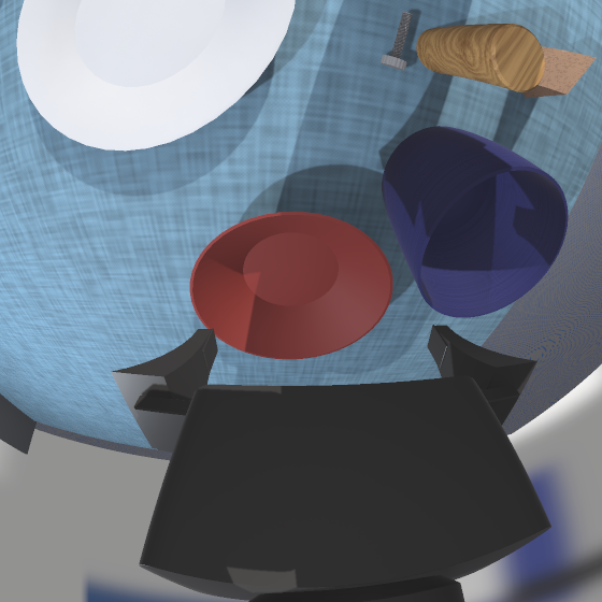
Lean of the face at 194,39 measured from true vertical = 90 deg
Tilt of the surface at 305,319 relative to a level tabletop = 44 deg
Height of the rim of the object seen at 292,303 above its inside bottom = 3.4cm
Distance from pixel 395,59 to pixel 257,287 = 19.7cm
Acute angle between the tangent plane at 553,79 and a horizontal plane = 90 deg
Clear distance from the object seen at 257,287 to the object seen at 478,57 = 10.7cm
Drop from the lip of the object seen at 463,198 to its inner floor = 8.0cm
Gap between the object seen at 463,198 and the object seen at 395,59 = 4.1cm
